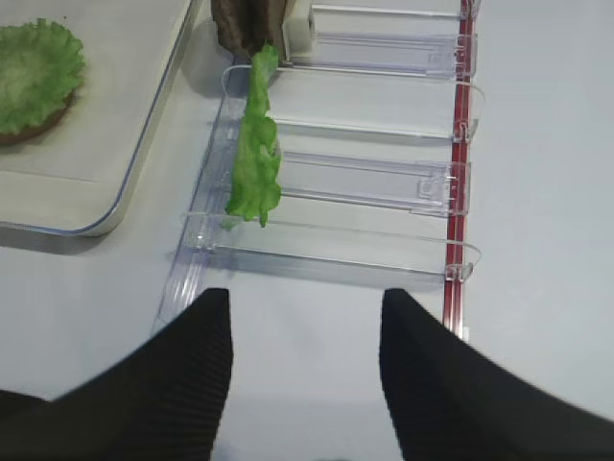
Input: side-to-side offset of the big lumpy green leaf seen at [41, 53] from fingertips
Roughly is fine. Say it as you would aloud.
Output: left two hundred twelve millimetres
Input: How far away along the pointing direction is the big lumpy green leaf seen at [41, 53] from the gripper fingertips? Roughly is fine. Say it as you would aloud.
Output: two hundred ninety-seven millimetres
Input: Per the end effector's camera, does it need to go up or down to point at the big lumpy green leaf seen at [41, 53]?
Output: up
